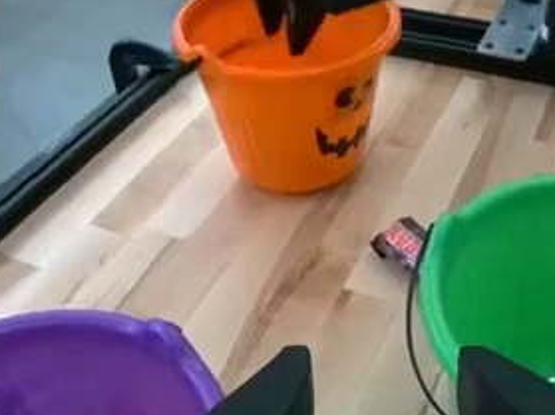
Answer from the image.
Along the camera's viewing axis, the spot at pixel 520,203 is 13 inches out.
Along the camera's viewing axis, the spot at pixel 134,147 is 24 inches out.
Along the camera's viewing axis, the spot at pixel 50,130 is 87 inches out.
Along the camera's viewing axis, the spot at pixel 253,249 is 20 inches out.
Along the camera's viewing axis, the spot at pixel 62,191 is 22 inches out.
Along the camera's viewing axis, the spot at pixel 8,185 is 22 inches out.
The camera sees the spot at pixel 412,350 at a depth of 16 inches.
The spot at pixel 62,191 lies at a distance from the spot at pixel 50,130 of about 68 inches.
